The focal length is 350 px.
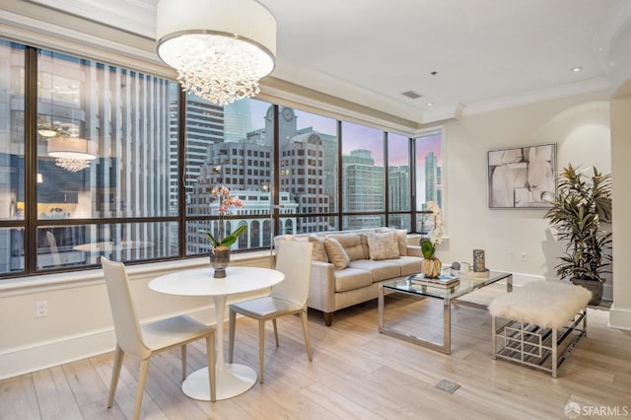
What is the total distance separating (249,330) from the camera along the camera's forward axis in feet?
11.5

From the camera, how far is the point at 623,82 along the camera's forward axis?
3.18m

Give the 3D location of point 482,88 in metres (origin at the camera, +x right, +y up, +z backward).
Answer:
(2.35, 1.71, -4.89)

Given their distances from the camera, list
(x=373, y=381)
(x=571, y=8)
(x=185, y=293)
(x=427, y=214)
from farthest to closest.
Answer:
(x=427, y=214)
(x=571, y=8)
(x=373, y=381)
(x=185, y=293)

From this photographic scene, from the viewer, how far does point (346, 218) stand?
5.54 metres

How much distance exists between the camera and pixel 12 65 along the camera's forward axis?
272cm

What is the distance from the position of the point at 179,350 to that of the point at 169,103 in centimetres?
242

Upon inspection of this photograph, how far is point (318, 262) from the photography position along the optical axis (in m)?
3.79

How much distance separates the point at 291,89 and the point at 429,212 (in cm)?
355

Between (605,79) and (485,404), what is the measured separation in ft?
14.8

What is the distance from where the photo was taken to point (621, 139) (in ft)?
11.5

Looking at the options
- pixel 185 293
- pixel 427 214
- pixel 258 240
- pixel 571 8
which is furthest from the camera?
pixel 427 214

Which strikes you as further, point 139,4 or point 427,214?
point 427,214

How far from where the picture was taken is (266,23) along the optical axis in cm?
221

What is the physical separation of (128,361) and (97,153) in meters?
1.82

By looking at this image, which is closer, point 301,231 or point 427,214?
point 301,231

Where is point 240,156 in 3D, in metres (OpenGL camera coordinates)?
(-0.91, 0.65, -4.18)

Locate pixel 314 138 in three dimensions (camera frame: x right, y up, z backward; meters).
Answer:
(-0.02, 1.04, -5.07)

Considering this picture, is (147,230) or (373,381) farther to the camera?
(147,230)

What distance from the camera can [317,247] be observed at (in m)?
4.09

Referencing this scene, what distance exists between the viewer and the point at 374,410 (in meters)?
2.12

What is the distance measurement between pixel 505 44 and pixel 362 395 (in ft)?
11.8

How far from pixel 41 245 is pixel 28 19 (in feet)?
5.64
